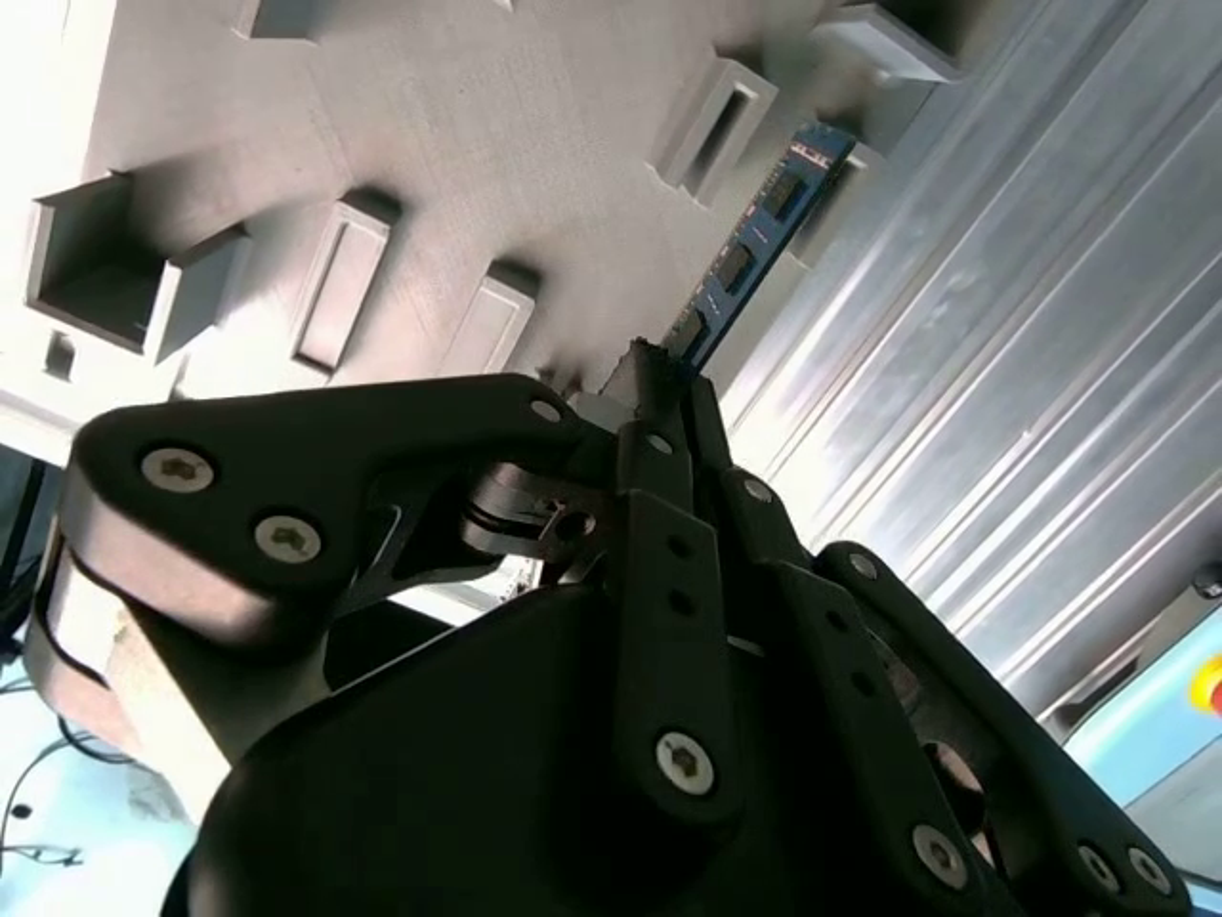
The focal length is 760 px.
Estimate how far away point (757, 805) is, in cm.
7.4
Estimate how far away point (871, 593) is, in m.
0.116
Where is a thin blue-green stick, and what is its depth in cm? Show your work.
Pixel: (758, 234)
Endpoints: (683, 361), (833, 128)
Apparent span = sqrt((833 - 683)^2 + (361 - 128)^2) = 277 px
True span ≈ 5.4 cm
Distance = focal length * true span / apparent span = 760 * 5.4 / 277 = 14.8 cm
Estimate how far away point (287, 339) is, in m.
0.236
